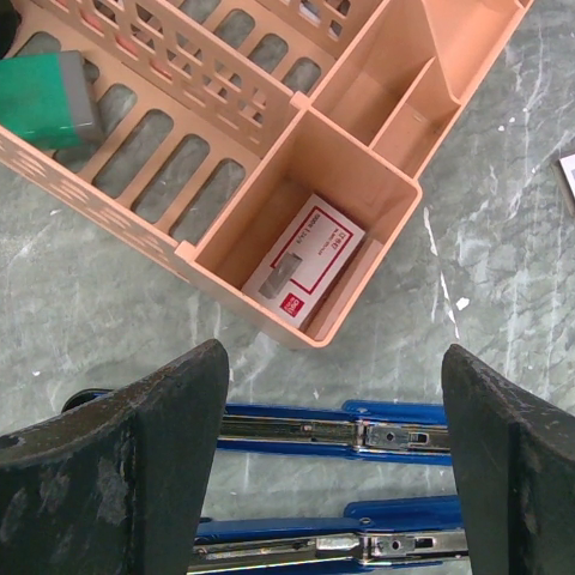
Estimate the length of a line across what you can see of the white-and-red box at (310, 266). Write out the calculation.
Real span ≈ 3.8 cm
Edge pixels: (277, 241), (332, 282)
Span in the image = √((332 - 277)² + (282 - 241)²) = 69 px
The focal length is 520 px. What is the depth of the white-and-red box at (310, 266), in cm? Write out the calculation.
Distance from the camera = focal length · real span / span in the image = 520 · 3.8 / 69 = 28.6 cm
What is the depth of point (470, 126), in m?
0.338
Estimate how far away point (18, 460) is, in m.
0.063
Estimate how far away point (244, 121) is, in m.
0.266
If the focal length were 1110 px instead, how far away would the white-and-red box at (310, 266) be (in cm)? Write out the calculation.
Distance from the camera = focal length · real span / span in the image = 1110 · 3.8 / 69 = 61.1 cm
